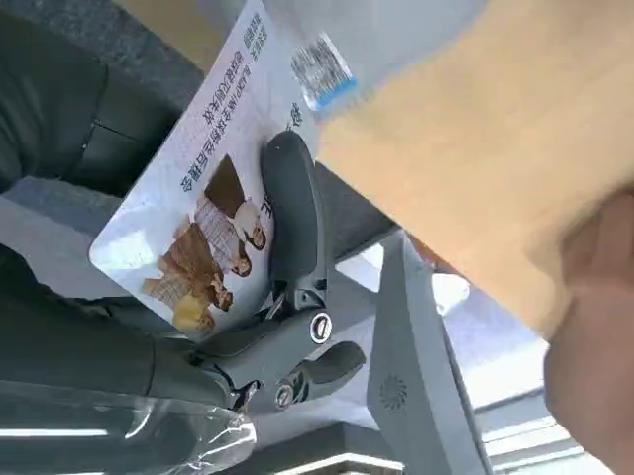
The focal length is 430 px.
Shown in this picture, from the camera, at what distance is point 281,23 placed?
15.0cm

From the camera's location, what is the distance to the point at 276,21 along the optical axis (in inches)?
5.90

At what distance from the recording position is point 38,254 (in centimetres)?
123.5

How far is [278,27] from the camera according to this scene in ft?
0.496

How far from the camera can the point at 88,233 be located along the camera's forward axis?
1.195 meters

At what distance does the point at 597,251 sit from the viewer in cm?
30.3

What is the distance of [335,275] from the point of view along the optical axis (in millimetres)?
1649

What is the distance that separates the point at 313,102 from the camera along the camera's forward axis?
0.174 m

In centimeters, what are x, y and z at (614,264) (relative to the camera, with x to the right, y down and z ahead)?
(19.8, 1.8, 29.5)

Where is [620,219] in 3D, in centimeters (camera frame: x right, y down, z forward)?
(20.1, -1.2, 29.4)

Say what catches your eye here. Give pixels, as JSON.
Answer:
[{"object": "card", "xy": [209, 193]}]
